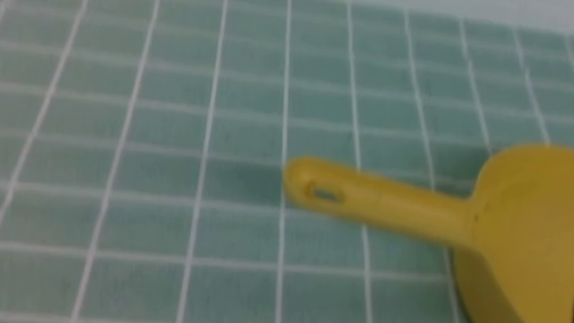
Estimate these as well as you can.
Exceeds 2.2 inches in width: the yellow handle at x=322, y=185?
nope
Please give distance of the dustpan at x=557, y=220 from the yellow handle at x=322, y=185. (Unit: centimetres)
around 18.5 centimetres
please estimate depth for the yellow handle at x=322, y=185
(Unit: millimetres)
around 361 millimetres
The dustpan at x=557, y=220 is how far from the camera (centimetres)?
around 46.3 centimetres
